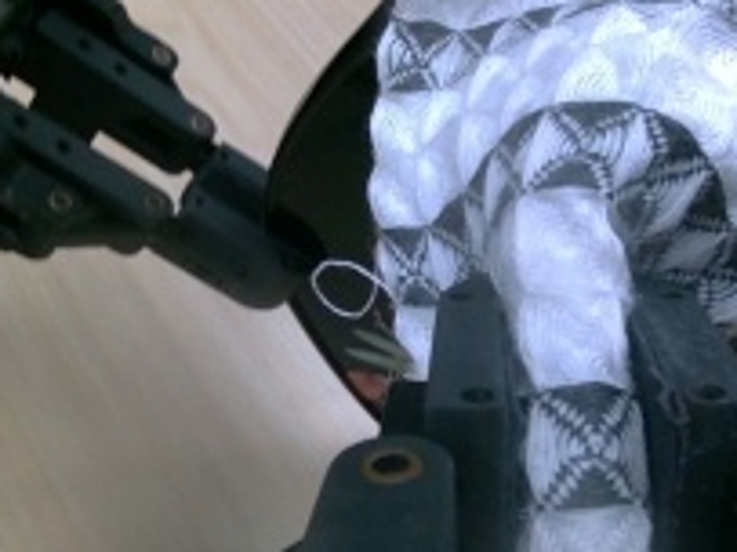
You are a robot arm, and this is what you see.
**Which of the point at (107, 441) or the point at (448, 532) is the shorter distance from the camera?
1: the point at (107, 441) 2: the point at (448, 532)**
2

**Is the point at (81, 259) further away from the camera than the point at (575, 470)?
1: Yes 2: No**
1

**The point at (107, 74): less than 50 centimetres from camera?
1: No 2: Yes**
2

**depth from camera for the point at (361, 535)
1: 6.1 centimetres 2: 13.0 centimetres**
1

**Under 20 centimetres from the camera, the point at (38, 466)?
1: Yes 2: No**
2

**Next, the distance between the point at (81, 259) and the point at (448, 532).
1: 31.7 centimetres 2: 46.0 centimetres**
1

